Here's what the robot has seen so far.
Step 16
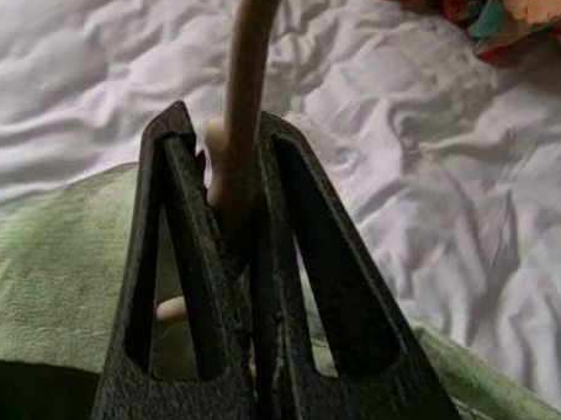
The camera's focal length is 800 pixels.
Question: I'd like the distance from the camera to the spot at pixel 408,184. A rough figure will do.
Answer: The spot at pixel 408,184 sits about 741 mm away.

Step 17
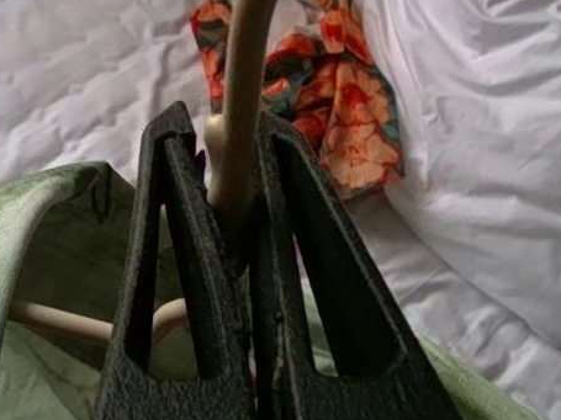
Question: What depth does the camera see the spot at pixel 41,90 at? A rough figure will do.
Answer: It's about 984 mm away.

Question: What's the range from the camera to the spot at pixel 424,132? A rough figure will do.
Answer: Approximately 1031 mm.

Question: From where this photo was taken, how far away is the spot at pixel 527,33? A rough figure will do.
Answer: Estimated at 977 mm.

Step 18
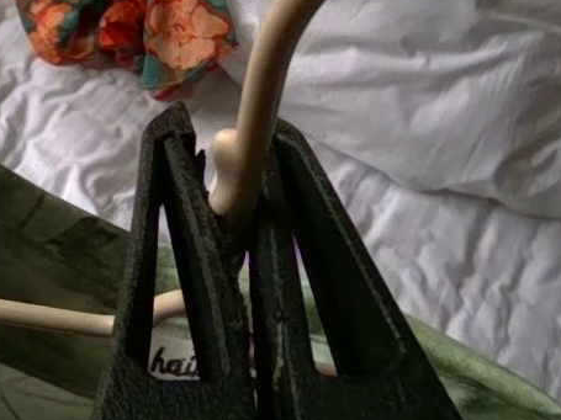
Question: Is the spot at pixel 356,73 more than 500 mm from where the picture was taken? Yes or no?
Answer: Yes

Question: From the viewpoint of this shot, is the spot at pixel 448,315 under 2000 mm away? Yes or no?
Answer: Yes

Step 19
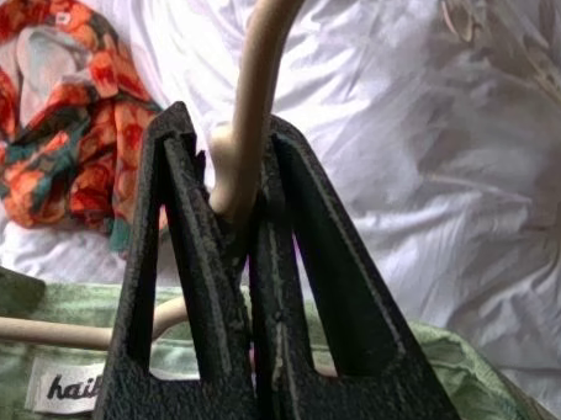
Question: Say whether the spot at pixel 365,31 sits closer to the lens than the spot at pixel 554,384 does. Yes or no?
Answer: Yes

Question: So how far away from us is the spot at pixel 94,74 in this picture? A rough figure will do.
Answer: 990 mm or so.

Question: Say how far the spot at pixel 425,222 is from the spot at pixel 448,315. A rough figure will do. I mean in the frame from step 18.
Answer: I'd say 116 mm.

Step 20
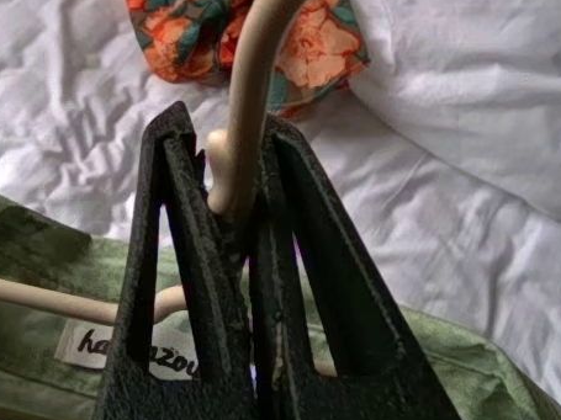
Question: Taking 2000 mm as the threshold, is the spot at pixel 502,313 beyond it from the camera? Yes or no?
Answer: No

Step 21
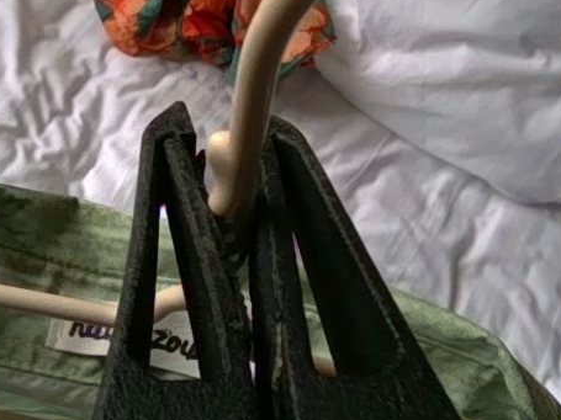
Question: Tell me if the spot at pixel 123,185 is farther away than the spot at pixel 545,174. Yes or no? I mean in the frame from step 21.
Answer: No

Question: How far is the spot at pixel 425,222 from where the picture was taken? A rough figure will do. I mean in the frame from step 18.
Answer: Estimated at 984 mm.

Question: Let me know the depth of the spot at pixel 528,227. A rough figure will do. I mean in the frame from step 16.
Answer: 764 mm or so.

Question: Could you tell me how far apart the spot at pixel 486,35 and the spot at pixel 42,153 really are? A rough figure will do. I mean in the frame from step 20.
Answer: That's roughly 467 mm.

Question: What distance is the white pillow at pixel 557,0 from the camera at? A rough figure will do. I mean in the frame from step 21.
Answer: Close to 800 mm.

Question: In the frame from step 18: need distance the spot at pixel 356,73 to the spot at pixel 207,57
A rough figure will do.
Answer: Somewhere around 170 mm.

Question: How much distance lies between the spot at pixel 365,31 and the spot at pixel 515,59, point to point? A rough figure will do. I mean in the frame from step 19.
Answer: Looks like 257 mm.

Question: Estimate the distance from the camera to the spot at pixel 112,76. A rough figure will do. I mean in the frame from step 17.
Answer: Roughly 1041 mm.

